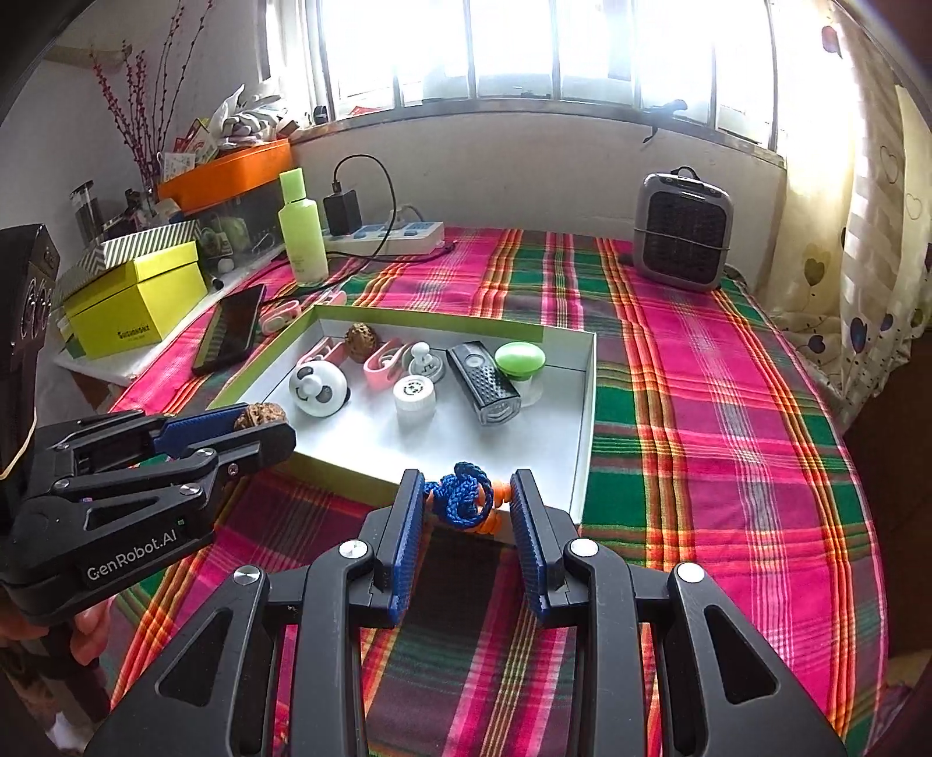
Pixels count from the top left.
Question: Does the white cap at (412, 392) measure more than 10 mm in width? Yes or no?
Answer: Yes.

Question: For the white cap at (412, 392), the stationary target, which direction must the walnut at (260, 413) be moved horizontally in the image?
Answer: Right.

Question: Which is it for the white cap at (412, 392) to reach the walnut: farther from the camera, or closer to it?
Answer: Closer.

